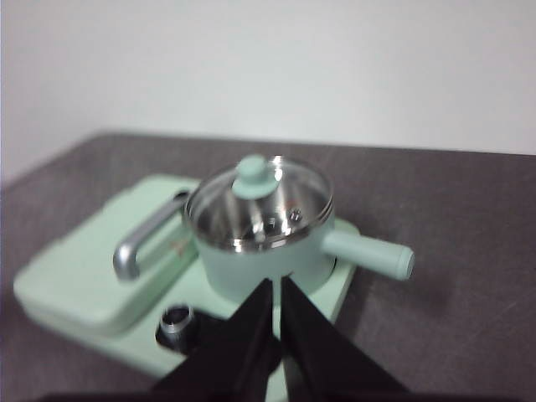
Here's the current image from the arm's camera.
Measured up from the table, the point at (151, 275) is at 0.085 m.
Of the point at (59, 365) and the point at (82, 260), the point at (59, 365) is lower.
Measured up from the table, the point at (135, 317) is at 0.065 m.
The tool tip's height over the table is 0.266 m.
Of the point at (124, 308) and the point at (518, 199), the point at (518, 199) is lower.
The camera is 0.359 m above the table.
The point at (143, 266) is 0.093 m above the table.
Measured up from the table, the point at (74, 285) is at 0.089 m.
